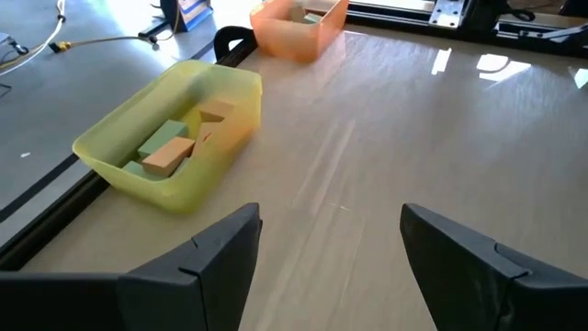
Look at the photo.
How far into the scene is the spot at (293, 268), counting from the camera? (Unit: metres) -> 0.270m, roughly.
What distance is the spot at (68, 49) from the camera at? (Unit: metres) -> The depth is 2.394m.
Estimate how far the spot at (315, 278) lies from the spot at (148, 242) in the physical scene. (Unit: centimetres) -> About 16.7cm, straight-line.
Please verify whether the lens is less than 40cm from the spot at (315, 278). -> yep
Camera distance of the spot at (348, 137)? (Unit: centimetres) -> The camera is 38.1cm from the spot at (348, 137).
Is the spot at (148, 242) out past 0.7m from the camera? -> nope
